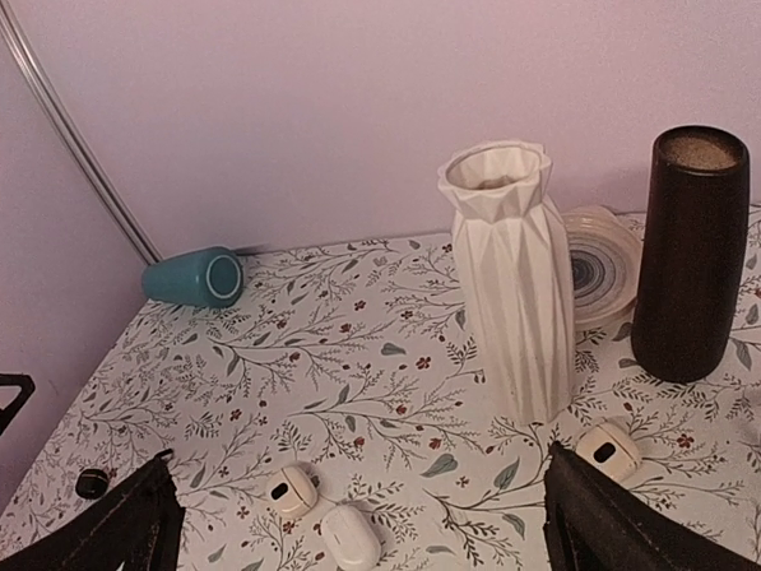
Should the gripper translate right or left in the image frame to increase separation from the white vase?
[A] right
[B] left
[B]
If we moved the dark tapered cup instead of the camera, which way sideways would it need to go to be horizontally centred in the photo?
[A] right
[B] left
[B]
